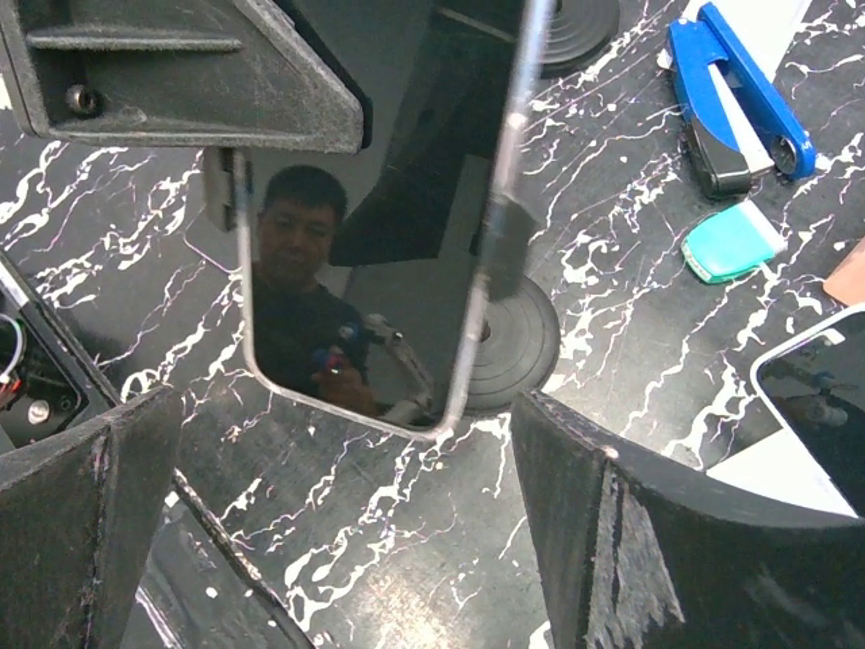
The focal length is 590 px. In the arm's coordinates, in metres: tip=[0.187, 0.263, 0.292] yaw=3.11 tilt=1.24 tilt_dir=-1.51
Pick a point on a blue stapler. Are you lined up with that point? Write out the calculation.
Blue stapler: pixel (704, 41)
Spot straight below the gripper: (380, 429)
Offset right in the image: about 0.207 m
Offset up in the image: about 0.317 m
Image right, in the arm's axes = (cos(yaw), sin(yaw)) = (cos(3.11), sin(3.11)) = (-1.000, 0.032)
Image up, in the arm's axes = (-sin(yaw), cos(yaw)) = (-0.032, -1.000)
Move = offset right * image right + offset up * image up = 0.207 * (-1.000, 0.032) + 0.317 * (-0.032, -1.000) = (-0.217, -0.310) m
Goal = tip + move = (0.187, 0.263) + (-0.217, -0.310) = (-0.030, -0.047) m
Distance to move = sqrt((-0.217)^2 + (-0.310)^2) = 0.378 m
Lined up (within 0.02 m)? 0.378 >= 0.02, so no
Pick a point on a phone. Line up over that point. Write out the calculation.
Phone: pixel (848, 381)
Spot straight below the gripper: (380, 429)
Offset right in the image: about 0.206 m
Offset up in the image: about 0.039 m
Image right, in the arm's axes = (cos(yaw), sin(yaw)) = (cos(3.11), sin(3.11)) = (-1.000, 0.032)
Image up, in the arm's axes = (-sin(yaw), cos(yaw)) = (-0.032, -1.000)
Move = offset right * image right + offset up * image up = 0.206 * (-1.000, 0.032) + 0.039 * (-0.032, -1.000) = (-0.207, -0.032) m
Goal = tip + move = (0.187, 0.263) + (-0.207, -0.032) = (-0.020, 0.231) m
Distance to move = sqrt((-0.207)^2 + (-0.032)^2) = 0.209 m
Lined up to begin with (within 0.02 m)? 0.209 >= 0.02, so no
